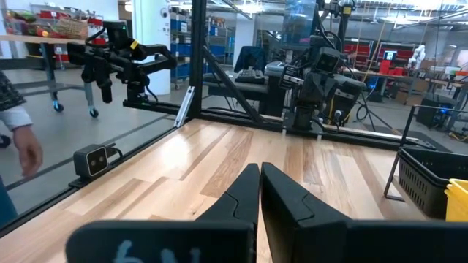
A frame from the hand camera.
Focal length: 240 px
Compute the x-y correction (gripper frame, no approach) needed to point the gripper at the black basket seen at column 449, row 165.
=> Right: 34.5 centimeters and down: 13.3 centimeters
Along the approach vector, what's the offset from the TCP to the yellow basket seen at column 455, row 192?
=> 13.5 centimeters
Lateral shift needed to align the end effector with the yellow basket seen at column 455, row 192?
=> Right: 24.3 centimeters
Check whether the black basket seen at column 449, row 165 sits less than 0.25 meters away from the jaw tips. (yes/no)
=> No
